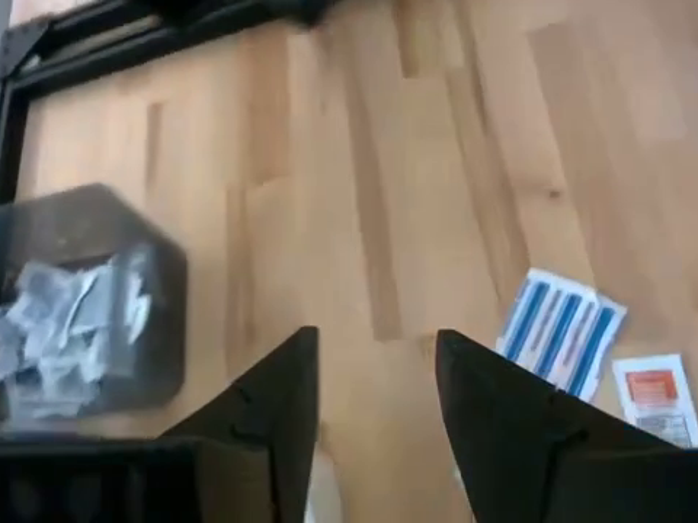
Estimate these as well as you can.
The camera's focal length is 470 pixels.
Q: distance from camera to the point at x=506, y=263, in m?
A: Close to 0.283 m.
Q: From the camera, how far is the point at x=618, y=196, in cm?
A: I'd estimate 27.8 cm.
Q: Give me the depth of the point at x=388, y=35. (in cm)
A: 35.9 cm or so.
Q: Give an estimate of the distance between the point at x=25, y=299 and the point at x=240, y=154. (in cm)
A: About 17.9 cm, straight-line.
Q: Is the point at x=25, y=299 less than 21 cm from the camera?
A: no
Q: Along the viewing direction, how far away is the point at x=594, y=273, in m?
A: Estimated at 0.269 m.
